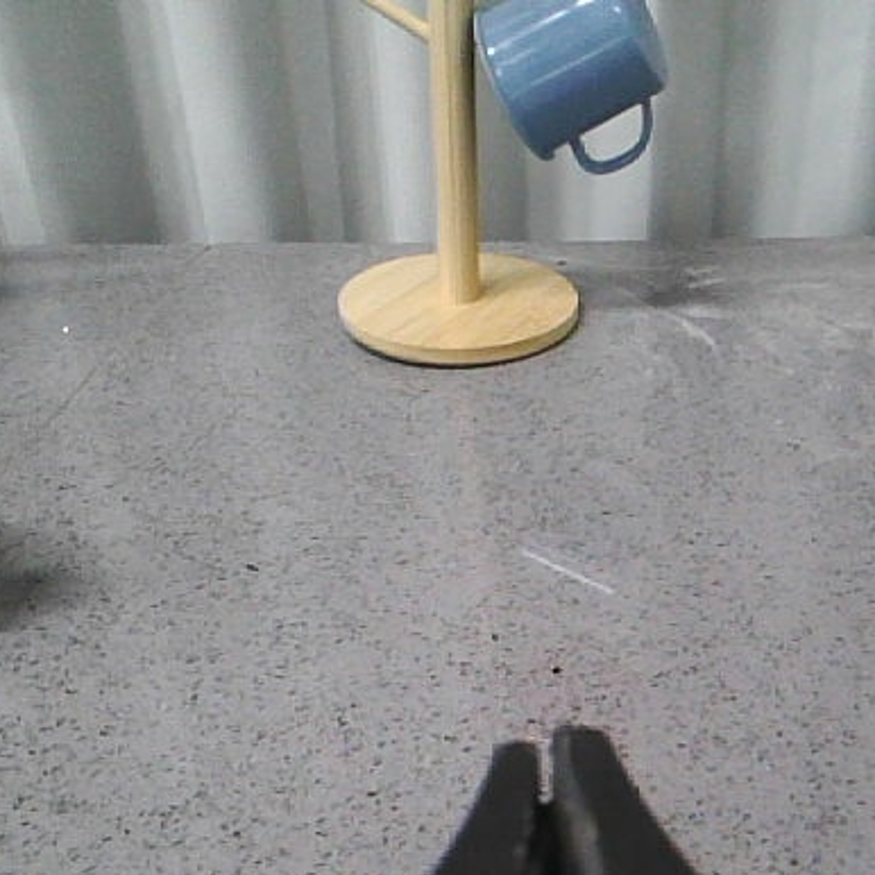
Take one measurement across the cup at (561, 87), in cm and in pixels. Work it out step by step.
Real size: about 7.9 cm
Opposite edges: (495, 87), (663, 87)
Apparent size = 663 - 495 = 168 px
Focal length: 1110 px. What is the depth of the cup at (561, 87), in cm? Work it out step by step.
Distance from the camera = focal length * real size / apparent size = 1110 * 7.9 / 168 = 52.2 cm
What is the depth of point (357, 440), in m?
0.486
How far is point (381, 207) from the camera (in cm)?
71.5
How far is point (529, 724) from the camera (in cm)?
33.4
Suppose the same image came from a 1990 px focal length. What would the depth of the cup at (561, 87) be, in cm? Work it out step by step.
Distance from the camera = focal length * real size / apparent size = 1990 * 7.9 / 168 = 93.6 cm
